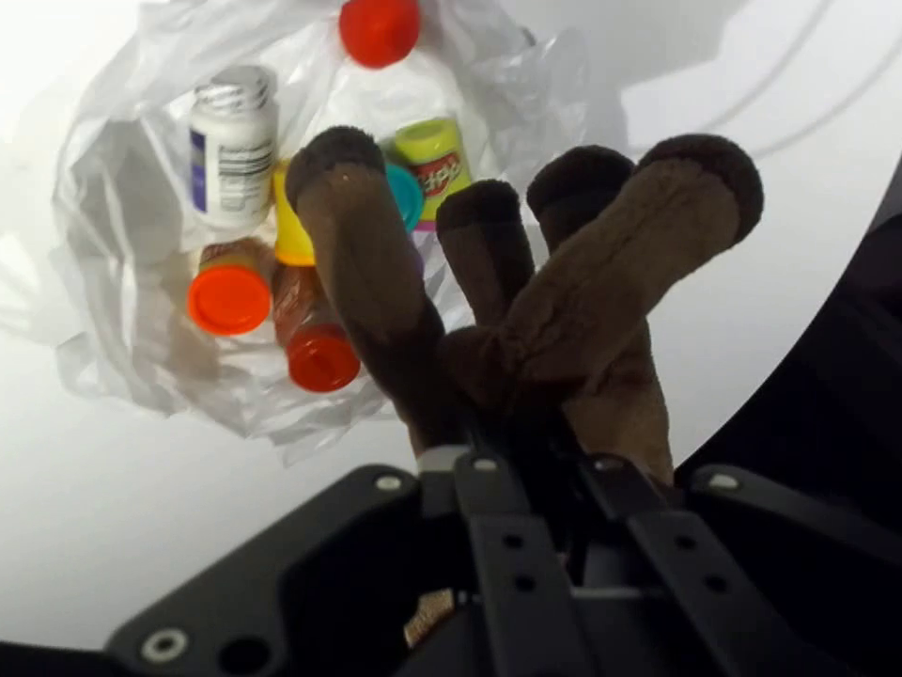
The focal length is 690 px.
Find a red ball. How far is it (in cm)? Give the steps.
Position in the image: (391, 36)
Endpoints: (340, 34), (418, 34)
Span in pixels = 418 - 340 = 78 px
Physical span ~ 4.1 cm
Depth = focal length * physical span / span in pixels = 690 * 4.1 / 78 = 36.3 cm
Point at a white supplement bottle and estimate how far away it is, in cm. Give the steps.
Position in the image: (232, 123)
Endpoints: (192, 151), (275, 151)
Span in pixels = 275 - 192 = 83 px
Physical span ~ 5.0 cm
Depth = focal length * physical span / span in pixels = 690 * 5.0 / 83 = 41.6 cm
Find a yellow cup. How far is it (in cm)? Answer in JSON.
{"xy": [294, 247], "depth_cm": 42.7}
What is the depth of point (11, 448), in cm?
55.6
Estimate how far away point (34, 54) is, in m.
0.375
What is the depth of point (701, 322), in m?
0.604
